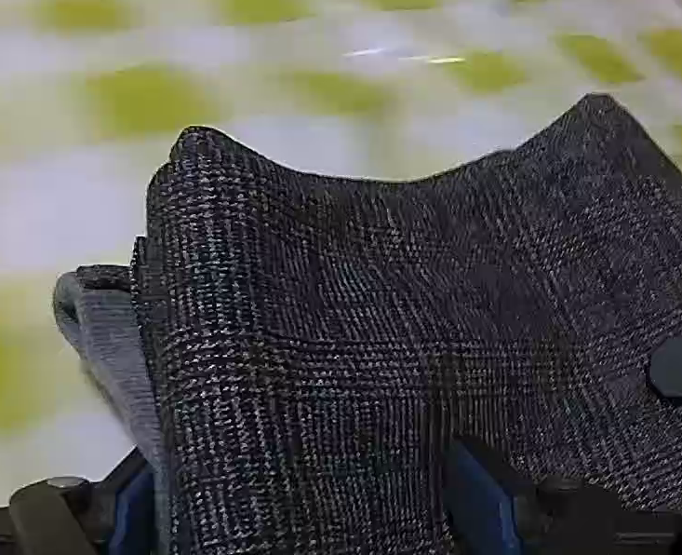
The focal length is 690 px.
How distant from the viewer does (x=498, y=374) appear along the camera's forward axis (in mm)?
183

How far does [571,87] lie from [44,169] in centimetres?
31.2

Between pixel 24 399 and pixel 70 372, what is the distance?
0.017 m

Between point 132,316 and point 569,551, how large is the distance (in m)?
0.123

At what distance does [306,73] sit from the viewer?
1.192 feet

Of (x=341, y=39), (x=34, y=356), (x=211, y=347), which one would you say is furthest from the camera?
(x=341, y=39)

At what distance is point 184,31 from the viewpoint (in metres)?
0.362

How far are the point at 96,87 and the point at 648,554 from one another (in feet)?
0.947

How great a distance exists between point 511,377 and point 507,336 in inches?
0.52

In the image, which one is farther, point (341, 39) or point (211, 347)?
point (341, 39)

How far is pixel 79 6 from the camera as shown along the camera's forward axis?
1.169 feet

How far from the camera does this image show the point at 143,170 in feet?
0.872

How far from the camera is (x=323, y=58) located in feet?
1.252

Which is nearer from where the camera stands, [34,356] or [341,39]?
[34,356]

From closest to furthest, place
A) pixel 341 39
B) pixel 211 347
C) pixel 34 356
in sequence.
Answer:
pixel 211 347 → pixel 34 356 → pixel 341 39

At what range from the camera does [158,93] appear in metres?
0.306

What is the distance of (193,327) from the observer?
0.494ft

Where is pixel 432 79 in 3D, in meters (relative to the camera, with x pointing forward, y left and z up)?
(0.392, -0.053, 0.114)

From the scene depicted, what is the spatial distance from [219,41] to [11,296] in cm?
20.9

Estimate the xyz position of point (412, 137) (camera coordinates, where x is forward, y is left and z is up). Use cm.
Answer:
(34.5, -3.6, 7.0)

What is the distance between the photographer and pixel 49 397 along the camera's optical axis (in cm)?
18.9

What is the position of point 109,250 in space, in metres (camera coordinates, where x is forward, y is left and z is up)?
(0.233, 0.080, 0.010)
